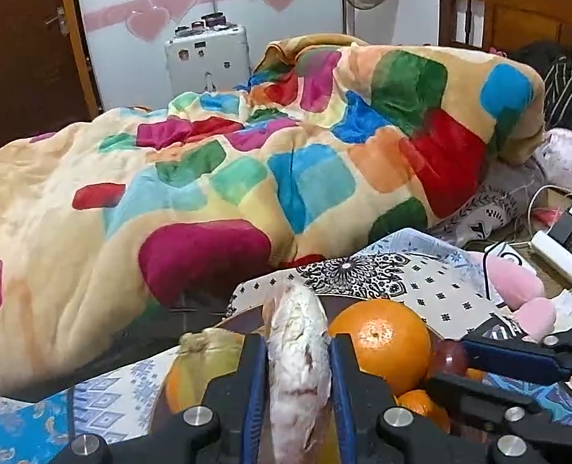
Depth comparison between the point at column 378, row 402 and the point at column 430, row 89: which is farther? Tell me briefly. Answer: The point at column 430, row 89, it's more distant.
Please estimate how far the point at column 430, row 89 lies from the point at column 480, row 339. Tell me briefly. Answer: Around 20.5 inches.
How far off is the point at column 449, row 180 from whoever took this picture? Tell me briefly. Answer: It's roughly 20.7 inches from the lens.
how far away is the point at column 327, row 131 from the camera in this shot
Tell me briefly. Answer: Looks like 25.0 inches.
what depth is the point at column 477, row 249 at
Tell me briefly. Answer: The point at column 477, row 249 sits about 22.9 inches away.
